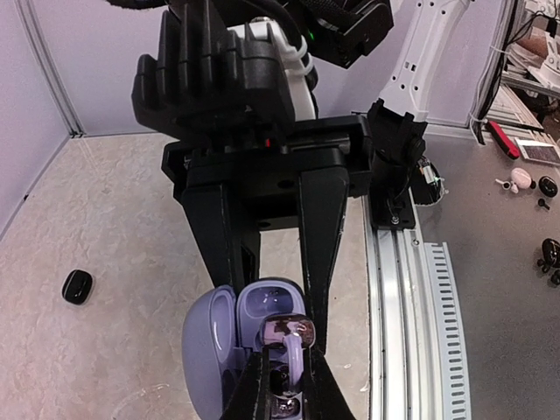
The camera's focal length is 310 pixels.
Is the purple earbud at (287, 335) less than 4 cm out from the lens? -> no
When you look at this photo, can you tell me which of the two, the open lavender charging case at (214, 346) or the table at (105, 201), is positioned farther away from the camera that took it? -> the table
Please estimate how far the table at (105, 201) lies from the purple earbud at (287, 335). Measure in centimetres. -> about 53.2 cm
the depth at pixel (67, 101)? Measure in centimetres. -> about 65.0 cm
